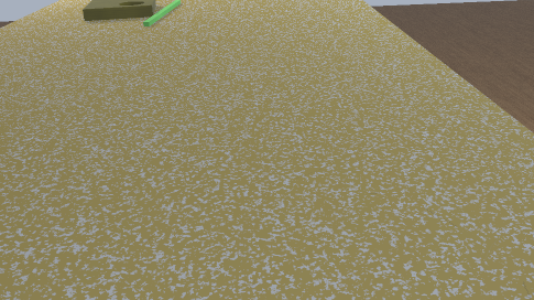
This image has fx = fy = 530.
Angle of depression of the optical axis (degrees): 25 degrees
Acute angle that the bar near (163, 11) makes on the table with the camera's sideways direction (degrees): 86 degrees
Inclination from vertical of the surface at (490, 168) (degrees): 90 degrees
